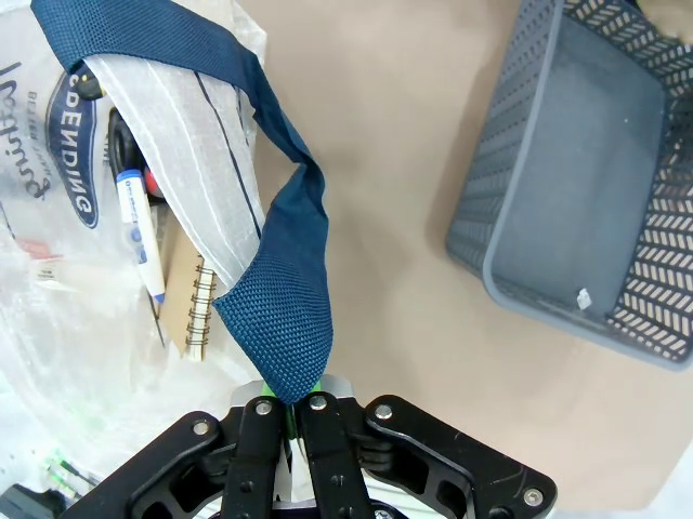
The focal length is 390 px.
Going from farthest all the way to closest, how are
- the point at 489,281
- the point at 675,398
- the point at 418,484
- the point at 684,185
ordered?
the point at 675,398 → the point at 684,185 → the point at 489,281 → the point at 418,484

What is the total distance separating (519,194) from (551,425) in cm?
24.0

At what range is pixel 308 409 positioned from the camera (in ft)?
0.35

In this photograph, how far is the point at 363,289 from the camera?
1.145ft

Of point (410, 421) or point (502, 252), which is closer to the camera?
point (410, 421)

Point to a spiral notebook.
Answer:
(193, 315)

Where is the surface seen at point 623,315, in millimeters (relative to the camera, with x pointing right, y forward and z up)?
(268, 316, -47)

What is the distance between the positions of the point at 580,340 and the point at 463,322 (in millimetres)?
126

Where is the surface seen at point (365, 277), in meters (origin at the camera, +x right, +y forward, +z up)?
(0.016, 0.347, -0.009)

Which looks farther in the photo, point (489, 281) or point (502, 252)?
point (502, 252)

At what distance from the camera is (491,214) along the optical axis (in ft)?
0.70

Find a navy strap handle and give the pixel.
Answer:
[276,304]

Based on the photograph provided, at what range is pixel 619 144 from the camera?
308 mm

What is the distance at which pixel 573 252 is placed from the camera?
32.7cm

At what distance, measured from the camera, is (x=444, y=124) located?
1.059ft

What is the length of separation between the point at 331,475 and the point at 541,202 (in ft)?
1.05

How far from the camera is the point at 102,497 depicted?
0.07 meters

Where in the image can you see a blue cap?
(159, 297)

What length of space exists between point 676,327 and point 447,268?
215 millimetres

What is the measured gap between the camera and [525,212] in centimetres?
32.7
